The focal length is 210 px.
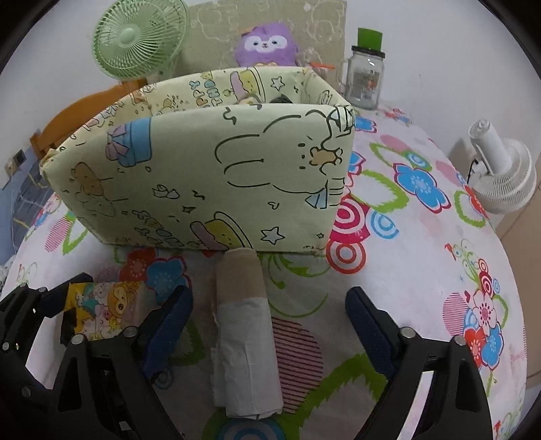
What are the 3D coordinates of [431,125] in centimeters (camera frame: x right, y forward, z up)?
(50.7, 43.3, 33.1)

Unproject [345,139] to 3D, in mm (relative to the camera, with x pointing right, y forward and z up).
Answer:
(29, 71, 36)

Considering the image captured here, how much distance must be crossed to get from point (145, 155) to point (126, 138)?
1.2 cm

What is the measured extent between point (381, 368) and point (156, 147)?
0.425 feet

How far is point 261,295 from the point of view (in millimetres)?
108

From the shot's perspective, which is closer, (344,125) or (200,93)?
(344,125)

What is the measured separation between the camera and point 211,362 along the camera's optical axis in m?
0.097

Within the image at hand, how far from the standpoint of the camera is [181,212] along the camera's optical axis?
10.5 cm

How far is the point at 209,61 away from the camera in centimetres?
39.9

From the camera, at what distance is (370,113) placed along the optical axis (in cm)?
33.4

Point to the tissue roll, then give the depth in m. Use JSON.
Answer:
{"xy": [244, 332], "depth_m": 0.095}

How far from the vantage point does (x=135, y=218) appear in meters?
0.109

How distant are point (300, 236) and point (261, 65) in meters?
0.390

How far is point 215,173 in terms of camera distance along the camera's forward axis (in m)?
0.085

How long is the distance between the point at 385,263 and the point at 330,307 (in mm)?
55

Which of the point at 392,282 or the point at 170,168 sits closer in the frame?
the point at 170,168

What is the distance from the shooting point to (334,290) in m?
0.123

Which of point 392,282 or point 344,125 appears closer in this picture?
point 344,125
